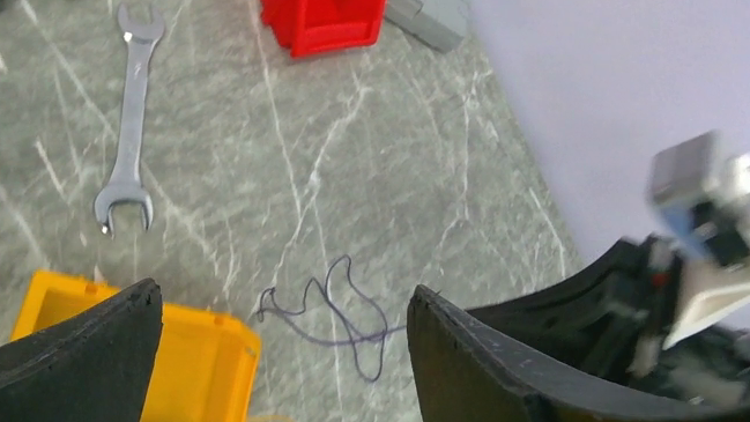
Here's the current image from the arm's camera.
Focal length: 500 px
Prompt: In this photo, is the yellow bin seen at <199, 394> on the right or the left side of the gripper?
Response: left

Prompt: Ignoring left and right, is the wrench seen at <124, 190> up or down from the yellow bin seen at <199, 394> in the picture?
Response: up

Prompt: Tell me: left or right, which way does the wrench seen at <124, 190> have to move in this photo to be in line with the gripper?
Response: right

